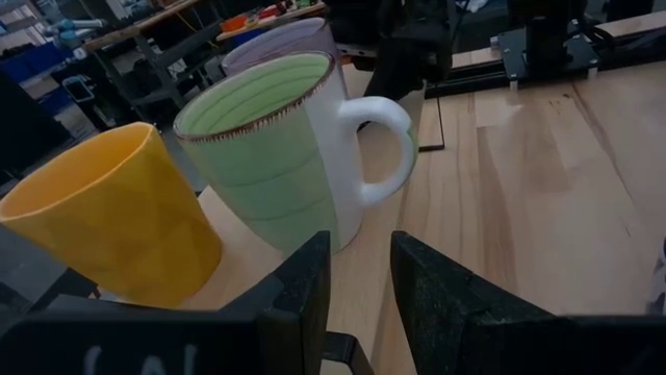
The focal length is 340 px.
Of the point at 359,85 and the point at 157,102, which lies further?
the point at 157,102

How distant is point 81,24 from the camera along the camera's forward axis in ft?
10.983

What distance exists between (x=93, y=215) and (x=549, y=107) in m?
0.556

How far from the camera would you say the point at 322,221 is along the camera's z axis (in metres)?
0.180

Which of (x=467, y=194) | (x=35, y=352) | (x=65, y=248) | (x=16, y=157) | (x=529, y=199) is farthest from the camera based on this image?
(x=16, y=157)

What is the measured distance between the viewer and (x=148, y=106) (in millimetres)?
3542

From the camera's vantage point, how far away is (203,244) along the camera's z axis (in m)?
0.220

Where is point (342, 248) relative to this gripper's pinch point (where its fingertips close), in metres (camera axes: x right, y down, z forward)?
(-0.006, 0.016, 0.098)

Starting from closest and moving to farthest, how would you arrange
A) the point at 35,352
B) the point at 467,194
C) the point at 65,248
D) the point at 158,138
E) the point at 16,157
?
the point at 35,352
the point at 65,248
the point at 158,138
the point at 467,194
the point at 16,157

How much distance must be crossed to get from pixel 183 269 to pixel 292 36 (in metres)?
0.220

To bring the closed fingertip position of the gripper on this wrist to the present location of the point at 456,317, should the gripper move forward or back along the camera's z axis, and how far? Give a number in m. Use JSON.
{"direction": "back", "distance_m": 0.048}

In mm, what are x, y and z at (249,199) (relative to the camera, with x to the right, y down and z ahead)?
(-42, 4, 163)

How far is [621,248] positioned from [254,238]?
322mm

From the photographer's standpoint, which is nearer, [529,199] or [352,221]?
[352,221]

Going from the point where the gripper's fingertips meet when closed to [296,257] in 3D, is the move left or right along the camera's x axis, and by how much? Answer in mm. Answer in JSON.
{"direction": "left", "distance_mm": 20}

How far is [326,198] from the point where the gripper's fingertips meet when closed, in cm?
6.4

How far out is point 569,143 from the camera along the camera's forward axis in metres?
0.420

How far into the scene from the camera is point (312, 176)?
15.9 cm

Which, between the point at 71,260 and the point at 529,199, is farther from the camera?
the point at 529,199

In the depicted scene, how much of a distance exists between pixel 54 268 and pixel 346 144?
2.742m

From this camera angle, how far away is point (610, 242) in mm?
308

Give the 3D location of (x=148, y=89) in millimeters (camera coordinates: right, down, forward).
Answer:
(-2000, -1085, 3575)

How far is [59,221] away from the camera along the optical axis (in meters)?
0.155

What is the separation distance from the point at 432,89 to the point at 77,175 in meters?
0.556

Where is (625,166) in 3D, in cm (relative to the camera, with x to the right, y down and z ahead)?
(32.0, -2.7, 36.7)

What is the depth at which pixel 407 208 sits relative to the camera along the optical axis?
1.384 ft

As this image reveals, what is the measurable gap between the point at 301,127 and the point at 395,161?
0.128m
